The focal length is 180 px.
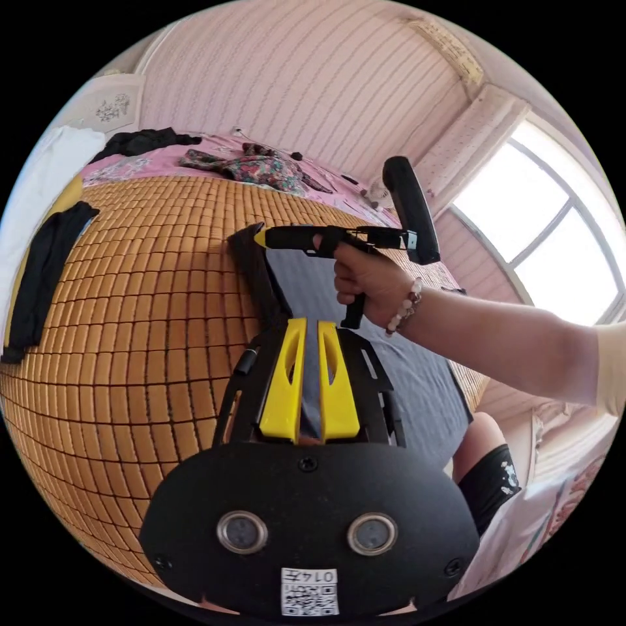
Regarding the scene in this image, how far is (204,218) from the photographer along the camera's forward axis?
32.1 centimetres

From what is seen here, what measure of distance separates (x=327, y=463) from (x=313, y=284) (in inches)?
13.15

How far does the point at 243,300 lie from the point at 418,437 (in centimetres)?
39.7

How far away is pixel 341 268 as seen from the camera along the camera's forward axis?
0.644 feet

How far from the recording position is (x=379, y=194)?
1.032 meters

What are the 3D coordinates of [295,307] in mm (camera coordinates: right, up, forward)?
(-34, 19, 307)

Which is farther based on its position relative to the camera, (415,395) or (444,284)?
(444,284)

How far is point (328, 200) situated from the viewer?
2.393 ft

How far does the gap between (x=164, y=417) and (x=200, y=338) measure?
10.9 centimetres

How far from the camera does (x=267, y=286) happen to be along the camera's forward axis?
263 millimetres

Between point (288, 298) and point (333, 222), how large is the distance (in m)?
0.428

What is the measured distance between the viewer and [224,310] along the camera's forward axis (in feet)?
0.809

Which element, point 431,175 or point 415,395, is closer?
point 415,395

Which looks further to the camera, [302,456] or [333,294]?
[333,294]

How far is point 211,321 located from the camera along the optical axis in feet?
0.748

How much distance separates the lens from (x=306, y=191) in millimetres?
664

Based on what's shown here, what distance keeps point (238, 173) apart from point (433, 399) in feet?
2.777

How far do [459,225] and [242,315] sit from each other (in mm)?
2248

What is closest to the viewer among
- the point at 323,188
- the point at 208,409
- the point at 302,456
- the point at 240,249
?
the point at 302,456

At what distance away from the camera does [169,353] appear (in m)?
0.178

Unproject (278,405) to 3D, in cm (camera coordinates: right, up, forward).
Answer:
(-1.5, -3.5, 6.9)

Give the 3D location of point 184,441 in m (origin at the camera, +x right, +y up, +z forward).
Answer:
(-0.139, -0.130, 0.137)

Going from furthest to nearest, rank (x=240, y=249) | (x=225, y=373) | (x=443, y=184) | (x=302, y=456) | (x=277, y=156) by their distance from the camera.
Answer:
(x=443, y=184) → (x=277, y=156) → (x=240, y=249) → (x=225, y=373) → (x=302, y=456)
